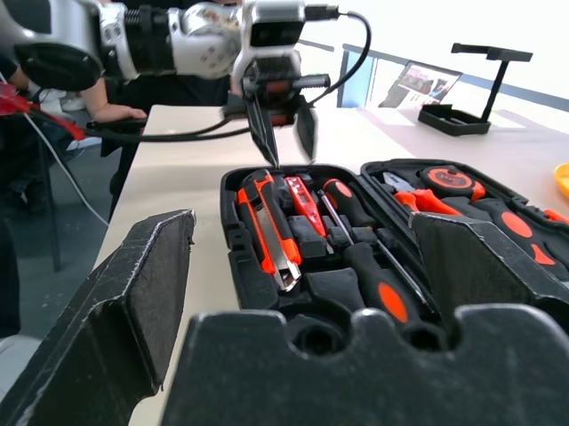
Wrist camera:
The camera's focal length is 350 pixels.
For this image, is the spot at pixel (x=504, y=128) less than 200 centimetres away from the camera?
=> Yes
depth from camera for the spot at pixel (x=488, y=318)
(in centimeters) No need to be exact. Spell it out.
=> Five centimetres
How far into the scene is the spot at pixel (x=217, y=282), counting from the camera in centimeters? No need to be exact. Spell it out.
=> Twenty-seven centimetres
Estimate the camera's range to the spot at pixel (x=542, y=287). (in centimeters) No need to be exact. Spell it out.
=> Six centimetres
